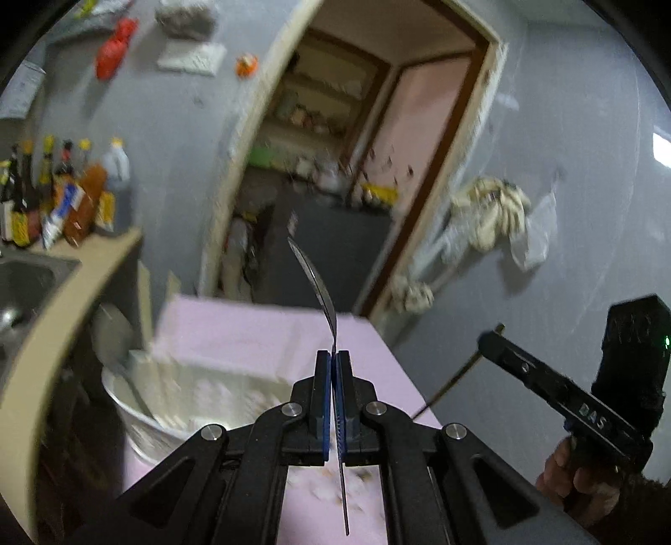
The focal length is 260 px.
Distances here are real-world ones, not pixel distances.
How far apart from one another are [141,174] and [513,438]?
133.7 centimetres

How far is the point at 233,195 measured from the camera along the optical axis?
66.3 centimetres

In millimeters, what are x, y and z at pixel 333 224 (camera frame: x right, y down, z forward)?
(8, -319, 1181)

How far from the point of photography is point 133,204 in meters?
0.530

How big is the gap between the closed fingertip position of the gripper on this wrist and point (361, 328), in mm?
476

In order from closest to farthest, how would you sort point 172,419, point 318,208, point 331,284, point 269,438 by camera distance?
point 269,438 < point 172,419 < point 318,208 < point 331,284

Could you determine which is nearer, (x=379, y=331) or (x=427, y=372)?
(x=427, y=372)

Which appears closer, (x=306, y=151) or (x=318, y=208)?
(x=318, y=208)

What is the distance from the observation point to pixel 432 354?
963 mm

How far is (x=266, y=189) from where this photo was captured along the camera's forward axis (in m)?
1.816

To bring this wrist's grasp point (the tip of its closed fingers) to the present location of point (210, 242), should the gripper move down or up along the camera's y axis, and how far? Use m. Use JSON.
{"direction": "up", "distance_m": 0.180}

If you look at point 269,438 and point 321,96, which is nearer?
point 269,438

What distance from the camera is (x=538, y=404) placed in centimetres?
53.0

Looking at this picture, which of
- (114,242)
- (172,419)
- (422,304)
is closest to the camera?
(172,419)

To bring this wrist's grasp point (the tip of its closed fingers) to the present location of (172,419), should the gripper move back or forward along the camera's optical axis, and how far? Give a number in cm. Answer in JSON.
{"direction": "forward", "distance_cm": 8.4}

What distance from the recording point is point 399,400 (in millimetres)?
433

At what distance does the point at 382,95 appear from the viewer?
1535mm

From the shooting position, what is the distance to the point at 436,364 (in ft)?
3.058

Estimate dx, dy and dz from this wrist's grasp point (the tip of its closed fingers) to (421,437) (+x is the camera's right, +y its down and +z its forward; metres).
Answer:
(0.028, 0.010, -0.063)

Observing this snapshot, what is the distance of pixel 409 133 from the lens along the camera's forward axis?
1.288 metres

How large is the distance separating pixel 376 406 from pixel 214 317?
408mm

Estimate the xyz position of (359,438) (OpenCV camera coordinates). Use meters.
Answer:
(0.008, 0.044, 0.069)

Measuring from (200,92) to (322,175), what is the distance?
990 millimetres

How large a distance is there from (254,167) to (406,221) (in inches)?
50.04

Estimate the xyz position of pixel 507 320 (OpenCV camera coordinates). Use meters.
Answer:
(0.567, 0.093, 0.693)

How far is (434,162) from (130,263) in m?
1.138

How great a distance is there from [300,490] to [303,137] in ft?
6.874
